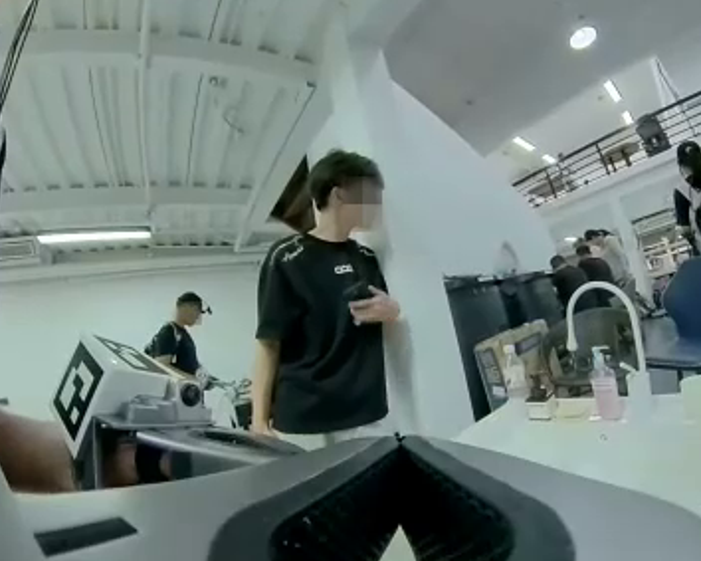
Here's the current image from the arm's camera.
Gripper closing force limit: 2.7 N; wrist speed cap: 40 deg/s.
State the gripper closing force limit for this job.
The gripper closing force limit is 2.7 N.

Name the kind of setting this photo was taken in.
It is a bright indoor space with white walls, ceiling lights and an upper level with a railing.

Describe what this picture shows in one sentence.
A person in a black T-shirt stands holding a dark object in one hand, with a white tabletop holding a pump bottle and other items to the right and more people in the background.

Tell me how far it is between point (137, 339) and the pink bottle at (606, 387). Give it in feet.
14.7

